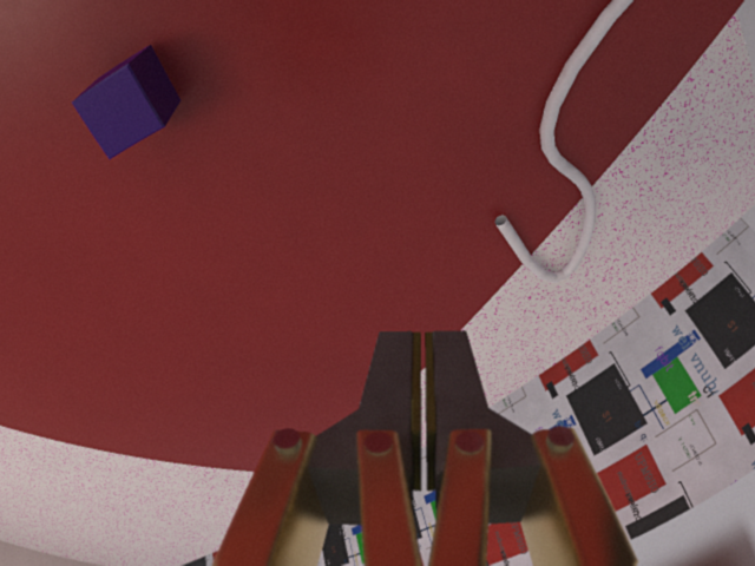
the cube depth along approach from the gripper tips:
43 mm
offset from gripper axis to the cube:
95 mm left / 64 mm up
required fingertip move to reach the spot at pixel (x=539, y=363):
101 mm right / 167 mm down / 194 mm forward
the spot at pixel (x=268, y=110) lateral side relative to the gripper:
left
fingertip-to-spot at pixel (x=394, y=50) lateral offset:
10 mm left
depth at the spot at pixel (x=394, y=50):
144 mm
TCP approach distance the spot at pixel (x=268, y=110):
85 mm
